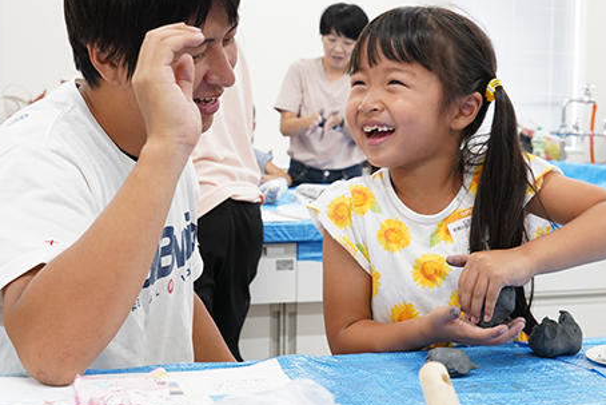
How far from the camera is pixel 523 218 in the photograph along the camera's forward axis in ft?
4.22

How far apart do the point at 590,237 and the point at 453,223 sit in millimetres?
214

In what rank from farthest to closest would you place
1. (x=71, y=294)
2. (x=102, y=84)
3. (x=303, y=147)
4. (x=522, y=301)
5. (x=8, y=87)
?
(x=8, y=87) → (x=303, y=147) → (x=522, y=301) → (x=102, y=84) → (x=71, y=294)

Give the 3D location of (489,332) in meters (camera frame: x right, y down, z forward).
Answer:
(0.24, 0.17, 1.04)

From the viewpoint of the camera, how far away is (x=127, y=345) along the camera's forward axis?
1037 mm

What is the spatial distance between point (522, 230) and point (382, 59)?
13.8 inches

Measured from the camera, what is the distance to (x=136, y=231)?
0.82m

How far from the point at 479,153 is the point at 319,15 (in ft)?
9.68

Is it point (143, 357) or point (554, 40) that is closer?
point (143, 357)

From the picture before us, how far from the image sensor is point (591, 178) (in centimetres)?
302

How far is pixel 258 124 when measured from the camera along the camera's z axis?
13.6 ft

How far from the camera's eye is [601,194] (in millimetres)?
1236

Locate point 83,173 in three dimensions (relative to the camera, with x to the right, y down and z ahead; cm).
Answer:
(-26, -3, 96)

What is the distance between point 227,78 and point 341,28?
2371 mm

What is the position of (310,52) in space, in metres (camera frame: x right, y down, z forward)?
(0.04, -0.77, 4.17)

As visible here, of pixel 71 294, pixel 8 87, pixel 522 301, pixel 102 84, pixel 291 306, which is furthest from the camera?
pixel 8 87

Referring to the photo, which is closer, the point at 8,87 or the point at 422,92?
the point at 422,92

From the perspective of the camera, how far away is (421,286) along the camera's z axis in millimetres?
1264

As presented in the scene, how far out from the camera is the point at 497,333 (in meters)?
1.04

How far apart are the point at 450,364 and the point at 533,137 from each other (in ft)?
10.2

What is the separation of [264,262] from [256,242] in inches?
9.4

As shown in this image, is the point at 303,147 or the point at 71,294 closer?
the point at 71,294

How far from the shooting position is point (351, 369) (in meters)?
0.93
